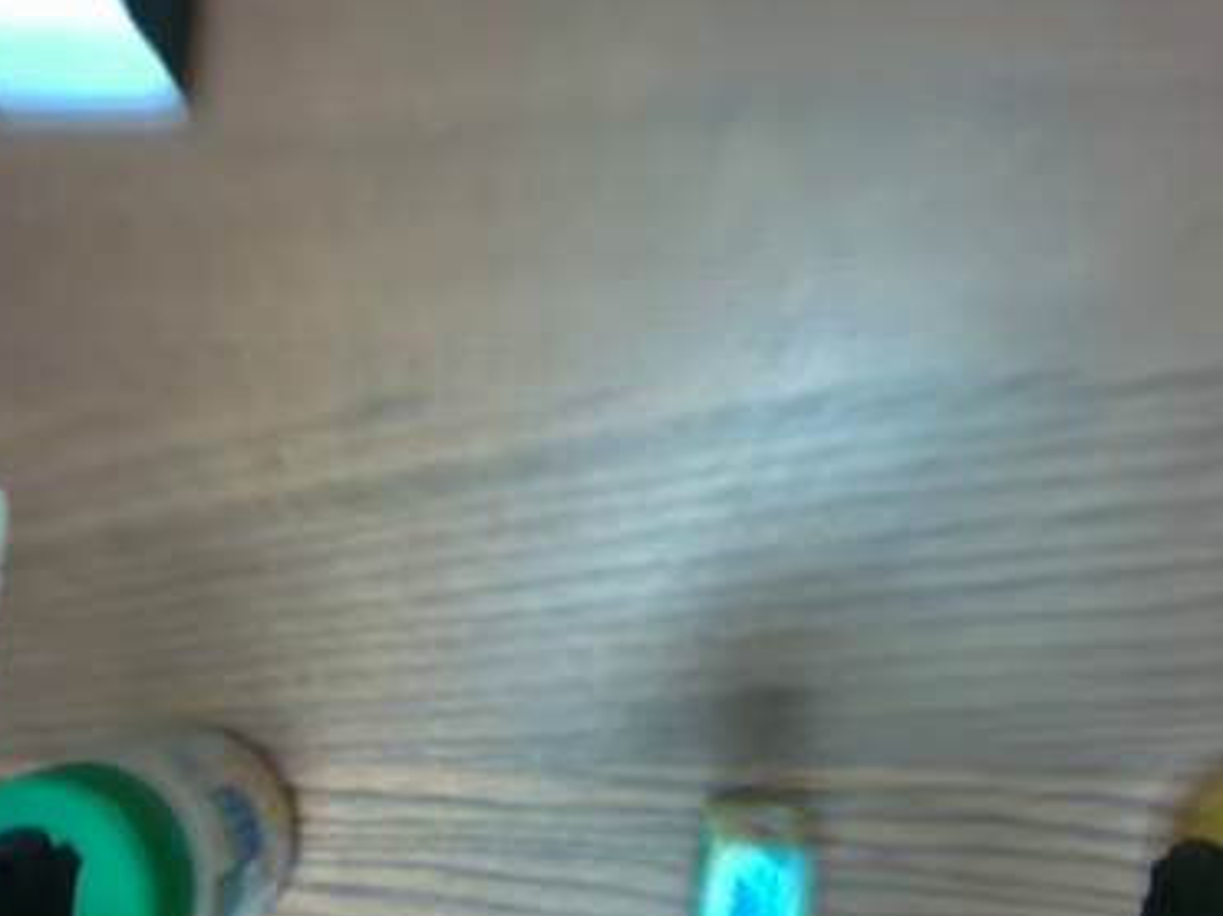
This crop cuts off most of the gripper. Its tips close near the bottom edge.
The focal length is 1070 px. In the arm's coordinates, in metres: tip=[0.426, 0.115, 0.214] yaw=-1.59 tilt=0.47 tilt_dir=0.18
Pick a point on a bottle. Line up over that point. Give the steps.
Bottle: pixel (173, 805)
Where the gripper would land: (718, 635)
Gap right in the picture: about -0.143 m
Gap up in the picture: about -0.042 m
Picture right, in the arm's axes = (cos(yaw), sin(yaw)) = (cos(-1.59), sin(-1.59)) = (-0.019, -1.000)
Picture up, in the arm's axes = (-sin(yaw), cos(yaw)) = (1.000, -0.019)
Move = gap right * picture right + gap up * picture up = -0.143 * (-0.019, -1.000) + (-0.042) * (1.000, -0.019) = (-0.039, 0.144) m
Target = tip + move = (0.426, 0.115) + (-0.039, 0.144) = (0.387, 0.259) m
Length of the move = sqrt((-0.039)^2 + 0.144^2) = 0.149 m
Already lined up (within 0.02 m)? 0.149 >= 0.02, so no
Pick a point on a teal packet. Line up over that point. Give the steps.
Teal packet: pixel (759, 864)
Where the gripper would land: (718, 635)
Gap right in the picture: about 0.013 m
Gap up in the picture: about -0.054 m
Picture right, in the arm's axes = (cos(yaw), sin(yaw)) = (cos(-1.59), sin(-1.59)) = (-0.019, -1.000)
Picture up, in the arm's axes = (-sin(yaw), cos(yaw)) = (1.000, -0.019)
Move = gap right * picture right + gap up * picture up = 0.013 * (-0.019, -1.000) + (-0.054) * (1.000, -0.019) = (-0.054, -0.012) m
Target = tip + move = (0.426, 0.115) + (-0.054, -0.012) = (0.372, 0.103) m
Length of the move = sqrt((-0.054)^2 + (-0.012)^2) = 0.055 m
Already lined up (within 0.02 m)? 0.055 >= 0.02, so no
